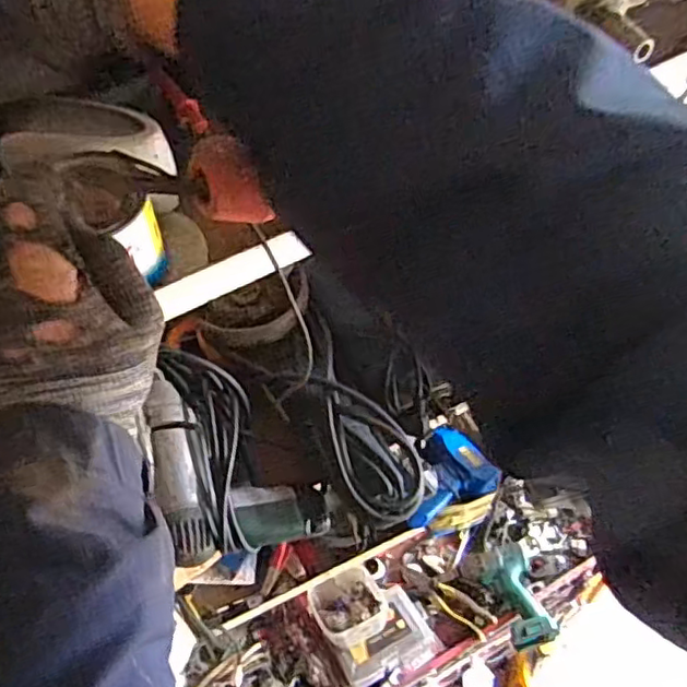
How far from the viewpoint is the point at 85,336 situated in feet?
0.937

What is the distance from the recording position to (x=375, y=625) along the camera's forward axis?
3.683 feet

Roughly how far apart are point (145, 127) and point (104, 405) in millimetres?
145

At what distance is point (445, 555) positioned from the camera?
131.3 centimetres

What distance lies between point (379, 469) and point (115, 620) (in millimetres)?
340

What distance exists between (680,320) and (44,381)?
0.243 metres

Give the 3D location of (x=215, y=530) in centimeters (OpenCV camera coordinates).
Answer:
(-10.3, 15.5, 53.9)

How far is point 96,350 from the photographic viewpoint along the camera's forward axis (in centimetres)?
28.9

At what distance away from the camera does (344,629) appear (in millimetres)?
1117

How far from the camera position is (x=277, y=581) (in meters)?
0.883

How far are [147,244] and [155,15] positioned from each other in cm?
12.2

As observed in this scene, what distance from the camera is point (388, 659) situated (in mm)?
1125

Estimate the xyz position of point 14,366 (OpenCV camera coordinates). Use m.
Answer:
(-0.135, 0.012, 0.284)

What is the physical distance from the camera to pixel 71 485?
27.9 cm

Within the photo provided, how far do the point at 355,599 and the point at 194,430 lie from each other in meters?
0.702

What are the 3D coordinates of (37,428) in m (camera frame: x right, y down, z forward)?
(-0.131, 0.039, 0.292)

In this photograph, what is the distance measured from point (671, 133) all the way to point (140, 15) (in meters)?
0.174

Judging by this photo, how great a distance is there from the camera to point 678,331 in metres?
0.216
